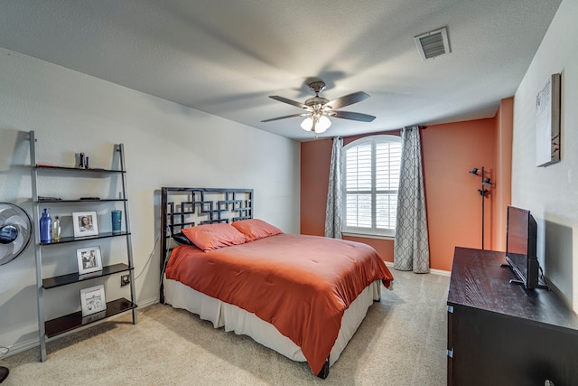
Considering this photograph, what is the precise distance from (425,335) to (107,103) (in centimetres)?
405

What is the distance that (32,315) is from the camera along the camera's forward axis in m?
2.29

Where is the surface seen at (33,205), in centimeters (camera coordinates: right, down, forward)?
(-213, 11, 213)

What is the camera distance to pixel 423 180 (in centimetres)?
446

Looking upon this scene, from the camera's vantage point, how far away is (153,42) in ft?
6.71

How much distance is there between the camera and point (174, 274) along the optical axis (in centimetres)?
299

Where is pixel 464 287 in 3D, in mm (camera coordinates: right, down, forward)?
(1165, 629, 1699)

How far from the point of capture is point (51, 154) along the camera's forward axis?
7.92 ft

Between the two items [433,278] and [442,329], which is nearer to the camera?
[442,329]

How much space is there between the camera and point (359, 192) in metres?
5.17

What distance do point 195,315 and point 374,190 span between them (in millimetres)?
3717

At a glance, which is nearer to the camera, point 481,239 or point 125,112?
point 125,112

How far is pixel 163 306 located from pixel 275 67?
299cm

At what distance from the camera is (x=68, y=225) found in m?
2.49

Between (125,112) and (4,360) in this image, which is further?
(125,112)

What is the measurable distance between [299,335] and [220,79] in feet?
8.20

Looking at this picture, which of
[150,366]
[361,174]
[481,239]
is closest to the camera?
[150,366]

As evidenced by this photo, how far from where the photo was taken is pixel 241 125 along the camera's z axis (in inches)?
173

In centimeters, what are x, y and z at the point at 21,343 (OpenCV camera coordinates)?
(-233, 131, 223)

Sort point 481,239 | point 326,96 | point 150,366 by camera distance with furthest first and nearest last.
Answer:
point 481,239 > point 326,96 > point 150,366

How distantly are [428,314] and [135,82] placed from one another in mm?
4159

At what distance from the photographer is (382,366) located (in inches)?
81.1

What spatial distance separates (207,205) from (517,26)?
12.2 feet
